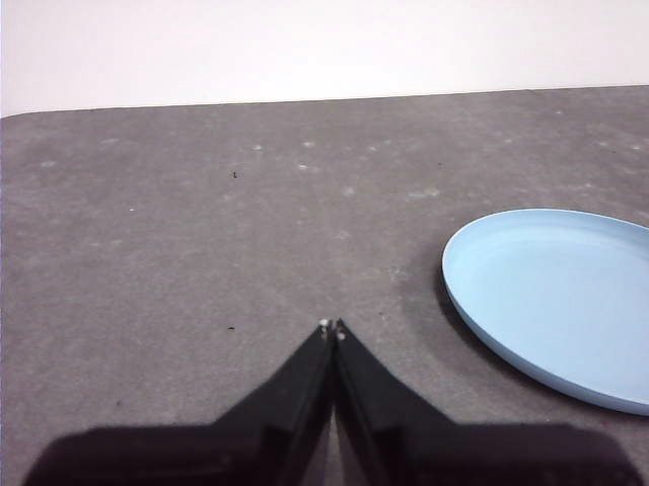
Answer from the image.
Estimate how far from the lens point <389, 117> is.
680 mm
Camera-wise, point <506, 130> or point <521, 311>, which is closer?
point <521, 311>
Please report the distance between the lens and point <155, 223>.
413 mm
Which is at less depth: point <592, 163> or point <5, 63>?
point <592, 163>
